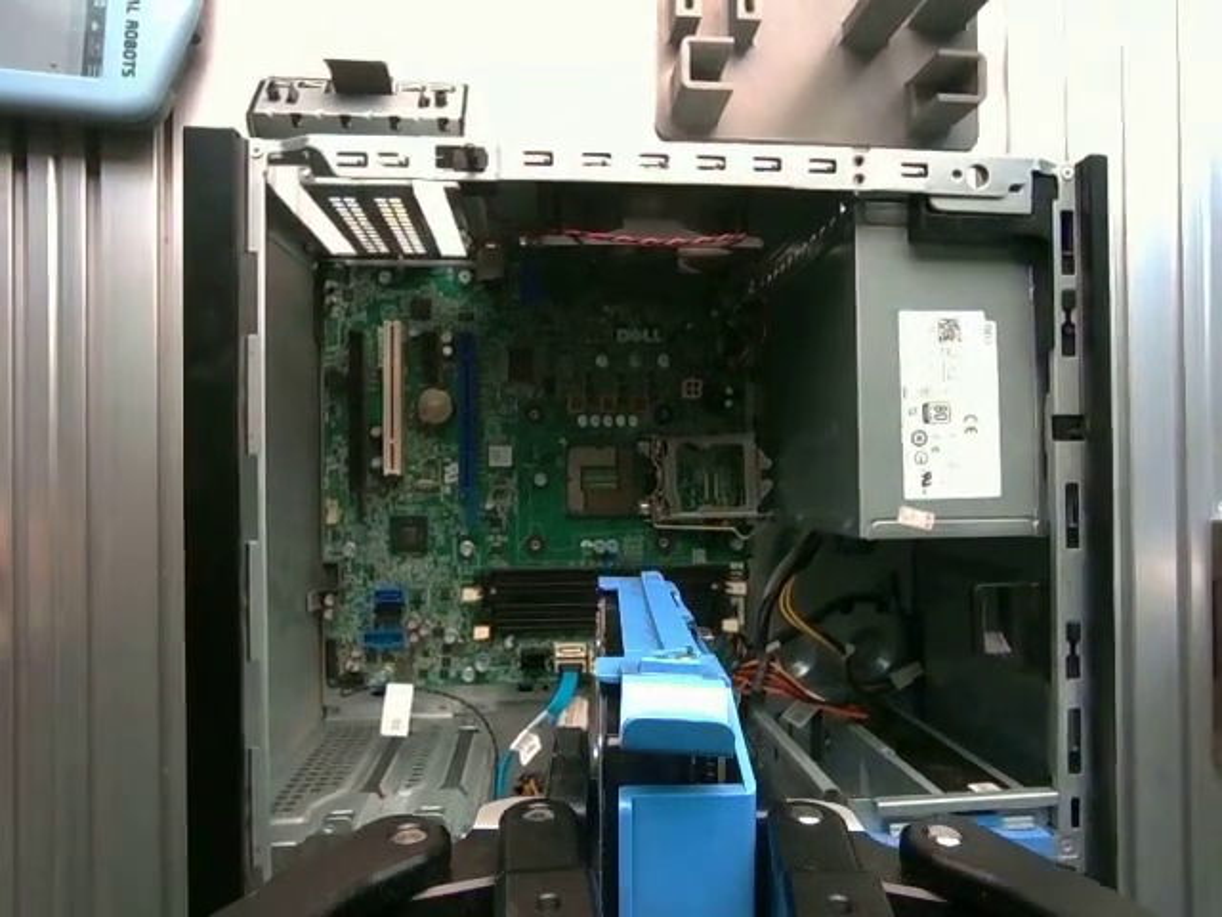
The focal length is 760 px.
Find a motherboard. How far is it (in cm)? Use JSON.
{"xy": [537, 425], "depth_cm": 43.8}
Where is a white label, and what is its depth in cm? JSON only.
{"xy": [948, 348], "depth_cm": 31.2}
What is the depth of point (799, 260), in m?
0.378
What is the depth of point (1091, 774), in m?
0.306
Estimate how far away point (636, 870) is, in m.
0.112
